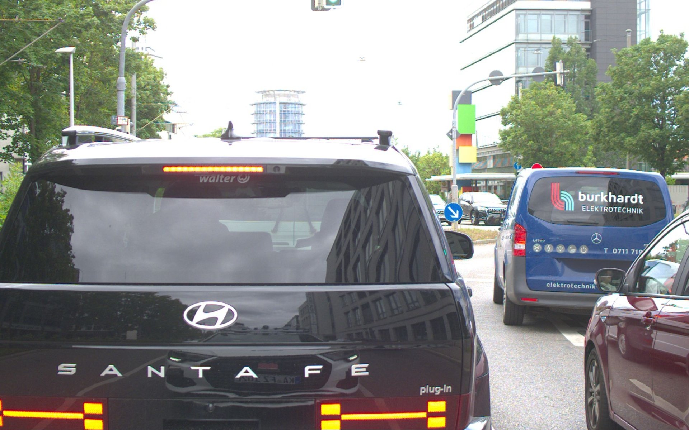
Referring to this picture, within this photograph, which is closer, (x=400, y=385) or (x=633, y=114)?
(x=400, y=385)

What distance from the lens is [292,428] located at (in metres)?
3.85

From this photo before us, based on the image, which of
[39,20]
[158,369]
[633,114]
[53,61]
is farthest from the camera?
[633,114]

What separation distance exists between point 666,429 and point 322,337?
279cm

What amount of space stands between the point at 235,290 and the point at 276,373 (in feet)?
0.93

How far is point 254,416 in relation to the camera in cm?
376

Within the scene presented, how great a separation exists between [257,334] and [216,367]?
0.16m

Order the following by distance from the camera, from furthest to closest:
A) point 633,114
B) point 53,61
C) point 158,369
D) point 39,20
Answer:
point 633,114 > point 53,61 > point 39,20 > point 158,369

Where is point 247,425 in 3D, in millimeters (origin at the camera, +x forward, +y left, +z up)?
(3695, 286, -641)

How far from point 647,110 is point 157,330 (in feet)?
202

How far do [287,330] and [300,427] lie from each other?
37 cm

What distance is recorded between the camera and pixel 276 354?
3.76 meters

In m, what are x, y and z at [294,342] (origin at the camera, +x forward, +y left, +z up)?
(3.74, 0.14, -0.40)

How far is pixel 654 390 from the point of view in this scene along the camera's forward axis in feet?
20.5

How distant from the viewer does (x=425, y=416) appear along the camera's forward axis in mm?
3822

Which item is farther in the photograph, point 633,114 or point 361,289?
point 633,114

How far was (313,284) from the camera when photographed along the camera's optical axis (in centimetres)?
376

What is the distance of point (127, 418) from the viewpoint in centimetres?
380

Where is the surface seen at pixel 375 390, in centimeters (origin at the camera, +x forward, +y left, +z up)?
(383, -10, -56)

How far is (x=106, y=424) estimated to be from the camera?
3.85 meters

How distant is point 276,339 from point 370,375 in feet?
1.03

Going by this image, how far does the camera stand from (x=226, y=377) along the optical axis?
3725 mm

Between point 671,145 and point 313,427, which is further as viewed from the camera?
point 671,145
